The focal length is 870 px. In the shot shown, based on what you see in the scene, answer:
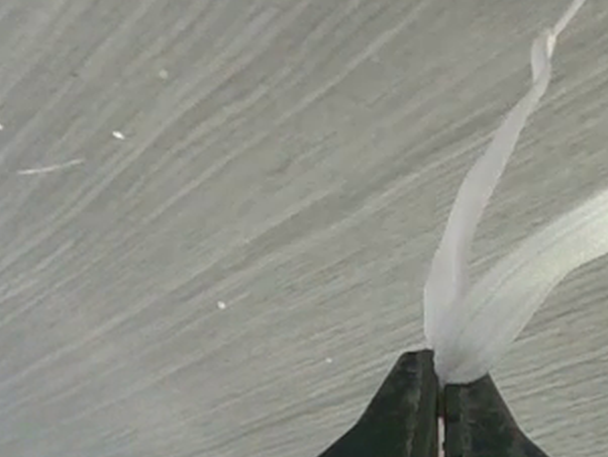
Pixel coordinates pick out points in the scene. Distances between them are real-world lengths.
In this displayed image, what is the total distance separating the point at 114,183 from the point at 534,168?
0.16 m

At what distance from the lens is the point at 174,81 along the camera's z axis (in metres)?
0.28

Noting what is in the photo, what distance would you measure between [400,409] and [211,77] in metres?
0.18

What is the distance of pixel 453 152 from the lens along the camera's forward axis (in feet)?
0.80

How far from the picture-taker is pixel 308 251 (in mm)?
297

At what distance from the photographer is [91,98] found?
1.000ft

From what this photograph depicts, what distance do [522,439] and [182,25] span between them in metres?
0.20

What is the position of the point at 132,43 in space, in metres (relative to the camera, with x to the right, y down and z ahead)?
(-0.051, -0.056, 0.281)

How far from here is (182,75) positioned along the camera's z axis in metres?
0.28

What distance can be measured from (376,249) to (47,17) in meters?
0.13

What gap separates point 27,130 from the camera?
331 millimetres

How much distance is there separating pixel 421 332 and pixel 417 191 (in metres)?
0.06

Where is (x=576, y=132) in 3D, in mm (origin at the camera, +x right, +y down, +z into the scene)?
(71, -25, 221)

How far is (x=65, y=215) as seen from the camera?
0.35 metres

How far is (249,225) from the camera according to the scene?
30.3 centimetres

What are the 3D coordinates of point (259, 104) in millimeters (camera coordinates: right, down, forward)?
(-12, -37, 270)

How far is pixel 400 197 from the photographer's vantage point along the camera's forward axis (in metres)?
0.26

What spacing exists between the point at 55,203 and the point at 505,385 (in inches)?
7.16
